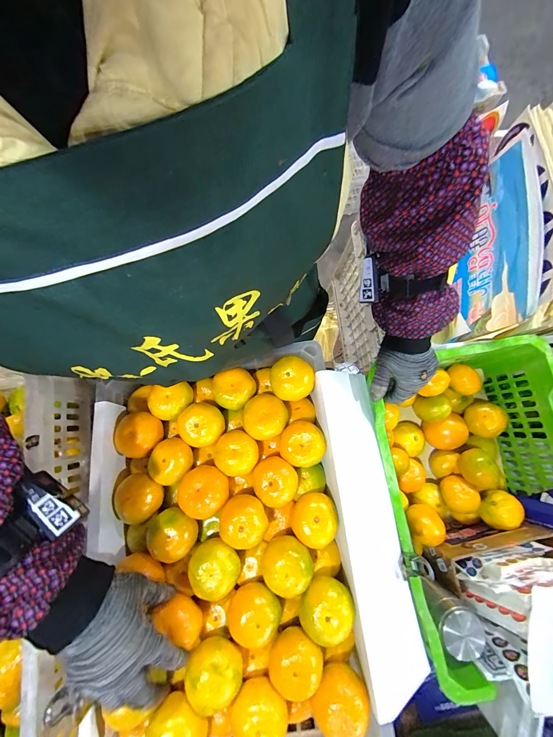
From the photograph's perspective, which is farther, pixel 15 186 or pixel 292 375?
pixel 292 375

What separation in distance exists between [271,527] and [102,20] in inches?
18.91

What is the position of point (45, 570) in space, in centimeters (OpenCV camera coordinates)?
(-21.1, 18.5, 26.3)

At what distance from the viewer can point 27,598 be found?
0.832 ft

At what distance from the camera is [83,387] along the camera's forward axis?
503 mm

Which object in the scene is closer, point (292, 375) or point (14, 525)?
point (14, 525)

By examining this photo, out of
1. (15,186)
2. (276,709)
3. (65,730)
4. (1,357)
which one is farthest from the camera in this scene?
(65,730)

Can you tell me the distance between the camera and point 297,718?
0.358m

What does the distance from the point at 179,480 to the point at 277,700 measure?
285 mm

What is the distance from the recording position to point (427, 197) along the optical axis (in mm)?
286

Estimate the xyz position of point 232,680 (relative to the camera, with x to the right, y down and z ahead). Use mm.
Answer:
(-53, 371, 342)

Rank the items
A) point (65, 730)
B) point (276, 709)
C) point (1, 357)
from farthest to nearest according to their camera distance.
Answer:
point (65, 730) > point (276, 709) > point (1, 357)

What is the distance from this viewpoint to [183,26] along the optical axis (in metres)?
0.105

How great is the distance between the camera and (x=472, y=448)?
57.8 centimetres

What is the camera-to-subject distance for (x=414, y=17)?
0.569 ft

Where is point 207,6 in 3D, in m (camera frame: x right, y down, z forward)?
(-0.025, -0.131, 0.104)

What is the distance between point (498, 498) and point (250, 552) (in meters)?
0.465

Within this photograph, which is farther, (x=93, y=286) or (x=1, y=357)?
(x=1, y=357)

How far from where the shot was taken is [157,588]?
13.68 inches

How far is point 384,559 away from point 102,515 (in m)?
0.394

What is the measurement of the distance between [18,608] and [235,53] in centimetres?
41.4

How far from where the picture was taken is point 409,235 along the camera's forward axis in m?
0.324

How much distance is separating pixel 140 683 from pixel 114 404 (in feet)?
1.074
